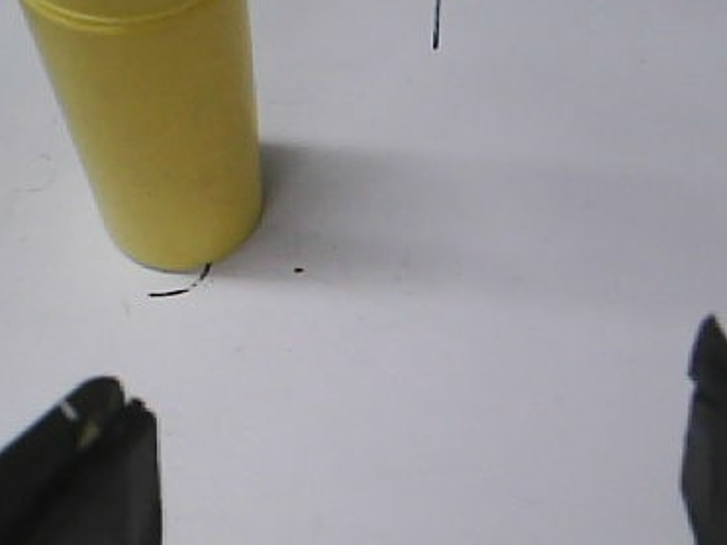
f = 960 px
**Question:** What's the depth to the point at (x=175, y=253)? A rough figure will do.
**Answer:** roughly 36 cm

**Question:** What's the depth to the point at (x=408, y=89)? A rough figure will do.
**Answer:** roughly 42 cm

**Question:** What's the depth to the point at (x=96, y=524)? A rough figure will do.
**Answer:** roughly 10 cm

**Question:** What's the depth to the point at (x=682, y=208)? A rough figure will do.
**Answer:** roughly 40 cm

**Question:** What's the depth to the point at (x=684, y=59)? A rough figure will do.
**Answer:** roughly 43 cm

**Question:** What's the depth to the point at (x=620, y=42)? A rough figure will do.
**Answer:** roughly 44 cm

